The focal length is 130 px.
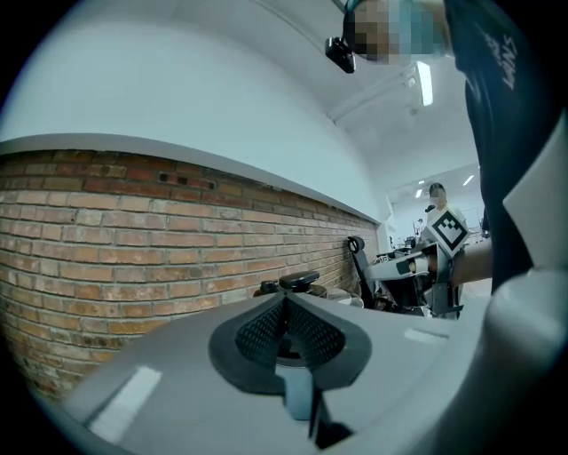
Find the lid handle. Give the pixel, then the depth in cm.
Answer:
[300, 281], 24.9 cm

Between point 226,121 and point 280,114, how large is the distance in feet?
1.43

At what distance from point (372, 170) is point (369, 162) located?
0.687 feet

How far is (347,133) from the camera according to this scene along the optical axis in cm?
195.6

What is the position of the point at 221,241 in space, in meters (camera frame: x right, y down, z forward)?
(-0.248, 0.054, 0.508)

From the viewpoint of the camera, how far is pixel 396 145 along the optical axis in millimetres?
2087

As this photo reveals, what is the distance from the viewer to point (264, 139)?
0.57m

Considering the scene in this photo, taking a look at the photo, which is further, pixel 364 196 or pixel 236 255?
pixel 364 196

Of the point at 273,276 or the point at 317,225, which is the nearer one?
the point at 273,276

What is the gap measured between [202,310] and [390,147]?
379.3 cm

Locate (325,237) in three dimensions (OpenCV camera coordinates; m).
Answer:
(0.326, 0.076, 1.013)

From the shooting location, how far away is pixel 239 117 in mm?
482

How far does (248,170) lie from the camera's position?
0.53 meters

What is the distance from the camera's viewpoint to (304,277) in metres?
0.26

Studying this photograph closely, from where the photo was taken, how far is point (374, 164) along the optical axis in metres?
2.48

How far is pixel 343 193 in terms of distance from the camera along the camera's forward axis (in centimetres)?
108.3

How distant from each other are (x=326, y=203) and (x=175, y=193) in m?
1.05

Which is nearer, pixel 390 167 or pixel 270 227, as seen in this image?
pixel 270 227
